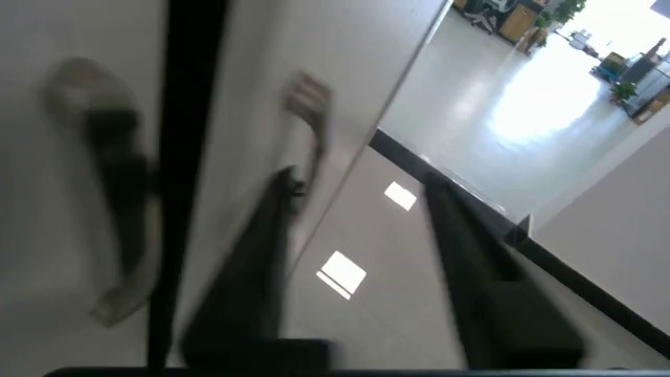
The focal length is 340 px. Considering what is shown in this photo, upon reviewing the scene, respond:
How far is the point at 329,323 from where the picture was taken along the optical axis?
89.1cm

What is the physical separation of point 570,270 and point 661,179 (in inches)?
15.99

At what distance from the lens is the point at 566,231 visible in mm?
1189

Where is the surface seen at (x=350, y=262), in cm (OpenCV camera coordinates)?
(5.5, 20.6, 106.1)

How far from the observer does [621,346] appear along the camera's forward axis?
1153 mm

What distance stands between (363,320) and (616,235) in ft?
2.902

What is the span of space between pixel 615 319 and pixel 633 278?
0.182 metres

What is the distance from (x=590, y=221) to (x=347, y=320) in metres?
0.887

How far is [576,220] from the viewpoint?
45.62 inches

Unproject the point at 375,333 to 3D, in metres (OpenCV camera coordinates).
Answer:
(0.115, 0.371, 0.926)

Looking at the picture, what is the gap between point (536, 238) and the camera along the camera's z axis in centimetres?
125.3

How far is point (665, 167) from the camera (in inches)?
38.60

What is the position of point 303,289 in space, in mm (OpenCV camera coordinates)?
(-80, 256, 941)

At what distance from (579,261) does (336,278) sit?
2.893ft

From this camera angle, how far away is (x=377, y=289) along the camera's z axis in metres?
1.022

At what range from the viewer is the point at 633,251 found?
3.624 ft

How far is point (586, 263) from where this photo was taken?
1194 mm
